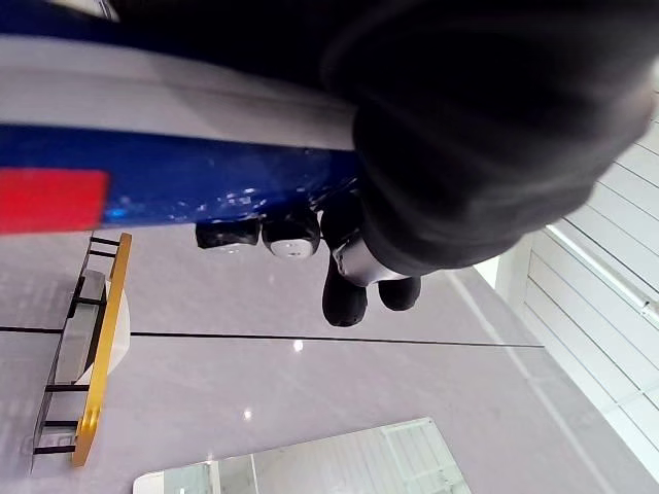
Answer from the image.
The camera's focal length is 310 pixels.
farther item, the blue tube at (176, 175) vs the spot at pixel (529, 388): the spot at pixel (529, 388)
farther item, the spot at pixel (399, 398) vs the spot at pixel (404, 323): the spot at pixel (404, 323)
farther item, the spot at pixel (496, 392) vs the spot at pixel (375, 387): the spot at pixel (496, 392)
